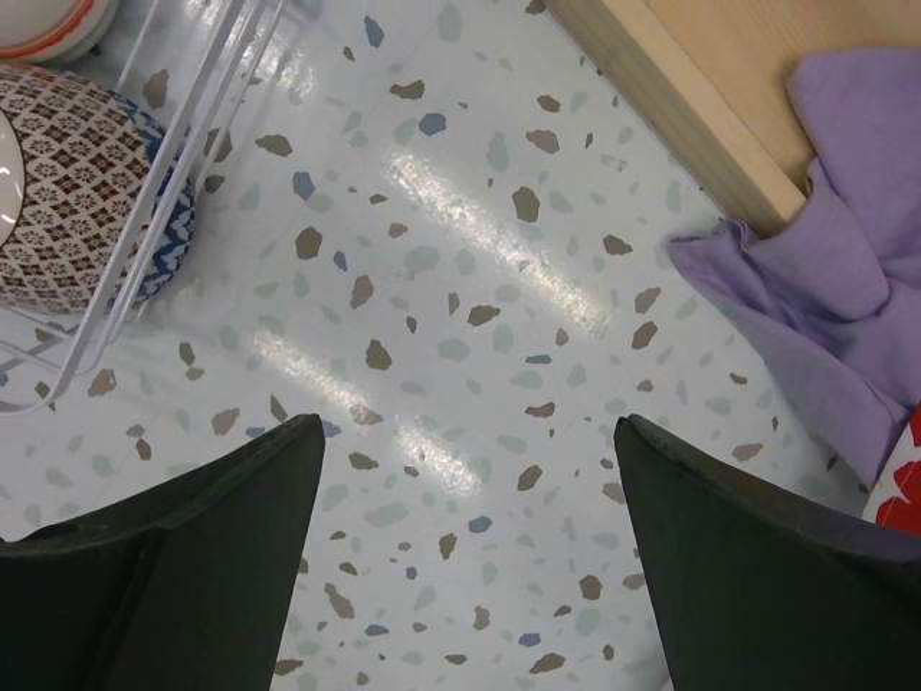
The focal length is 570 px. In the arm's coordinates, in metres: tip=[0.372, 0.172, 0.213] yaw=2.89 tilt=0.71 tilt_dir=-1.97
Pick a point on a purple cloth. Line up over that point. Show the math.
Purple cloth: pixel (823, 295)
Going straight down, the gripper lands at: (427, 327)
Gap right in the image ≈ 0.223 m
Gap up in the image ≈ 0.022 m
Image right, in the arm's axes = (cos(yaw), sin(yaw)) = (cos(2.89), sin(2.89)) = (-0.969, 0.249)
Image up, in the arm's axes = (-sin(yaw), cos(yaw)) = (-0.249, -0.969)
Move = gap right × image right + gap up × image up = 0.223 × (-0.969, 0.249) + 0.022 × (-0.249, -0.969) = (-0.222, 0.034) m
Target = tip + move = (0.372, 0.172) + (-0.222, 0.034) = (0.150, 0.206) m
Distance to move = √((-0.222)² + 0.034²) = 0.225 m
Already lined up (within 0.02 m)? 0.225 ≥ 0.02, so no
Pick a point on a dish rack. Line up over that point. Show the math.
Dish rack: pixel (228, 51)
Going straight down, the gripper lands at: (427, 327)
Gap right in the image ≈ -0.107 m
Gap up in the image ≈ 0.152 m
Image right, in the arm's axes = (cos(yaw), sin(yaw)) = (cos(2.89), sin(2.89)) = (-0.969, 0.249)
Image up, in the arm's axes = (-sin(yaw), cos(yaw)) = (-0.249, -0.969)
Move = gap right × image right + gap up × image up = -0.107 × (-0.969, 0.249) + 0.152 × (-0.249, -0.969) = (0.066, -0.174) m
Target = tip + move = (0.372, 0.172) + (0.066, -0.174) = (0.438, -0.002) m
Distance to move = √(0.066² + (-0.174)²) = 0.186 m
Already lined up (within 0.02 m)? 0.186 ≥ 0.02, so no
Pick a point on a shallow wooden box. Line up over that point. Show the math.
Shallow wooden box: pixel (714, 97)
Going straight down, the gripper lands at: (427, 327)
Gap right in the image ≈ 0.143 m
Gap up in the image ≈ 0.123 m
Image right, in the arm's axes = (cos(yaw), sin(yaw)) = (cos(2.89), sin(2.89)) = (-0.969, 0.249)
Image up, in the arm's axes = (-sin(yaw), cos(yaw)) = (-0.249, -0.969)
Move = gap right × image right + gap up × image up = 0.143 × (-0.969, 0.249) + 0.123 × (-0.249, -0.969) = (-0.169, -0.084) m
Target = tip + move = (0.372, 0.172) + (-0.169, -0.084) = (0.203, 0.088) m
Distance to move = √((-0.169)² + (-0.084)²) = 0.189 m
Already lined up (within 0.02 m)? 0.189 ≥ 0.02, so no
